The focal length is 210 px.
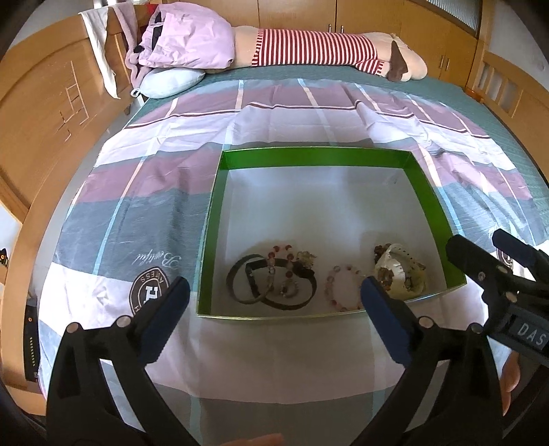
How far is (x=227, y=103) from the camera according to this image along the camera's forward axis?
49.5 cm

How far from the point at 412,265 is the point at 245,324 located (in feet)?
0.70

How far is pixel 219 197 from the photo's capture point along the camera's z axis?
24.5cm

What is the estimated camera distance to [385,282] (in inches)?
7.81

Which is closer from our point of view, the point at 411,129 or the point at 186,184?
the point at 186,184

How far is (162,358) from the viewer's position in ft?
0.61

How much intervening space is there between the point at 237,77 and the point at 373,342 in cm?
81.3

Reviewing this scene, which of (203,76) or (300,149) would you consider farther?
(203,76)

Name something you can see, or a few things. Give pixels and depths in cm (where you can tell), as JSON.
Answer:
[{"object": "striped plush toy", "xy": [319, 51], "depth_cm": 64.4}, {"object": "pink bead bracelet", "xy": [343, 286]}, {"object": "green-walled box", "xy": [314, 159], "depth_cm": 27.5}]

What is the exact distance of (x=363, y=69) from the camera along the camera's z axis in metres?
0.66

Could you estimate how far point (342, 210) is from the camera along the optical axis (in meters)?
0.29

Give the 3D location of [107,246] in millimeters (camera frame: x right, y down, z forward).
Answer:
(-279, 47, 269)

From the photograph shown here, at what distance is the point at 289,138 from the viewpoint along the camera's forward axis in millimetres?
391

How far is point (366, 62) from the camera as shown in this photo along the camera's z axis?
63.9 cm

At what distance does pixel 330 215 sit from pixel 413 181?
0.453ft

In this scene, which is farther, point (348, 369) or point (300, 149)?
point (300, 149)

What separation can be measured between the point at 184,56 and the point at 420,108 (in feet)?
2.49

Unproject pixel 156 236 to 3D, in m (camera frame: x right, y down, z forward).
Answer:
(-0.174, 0.027, 0.276)
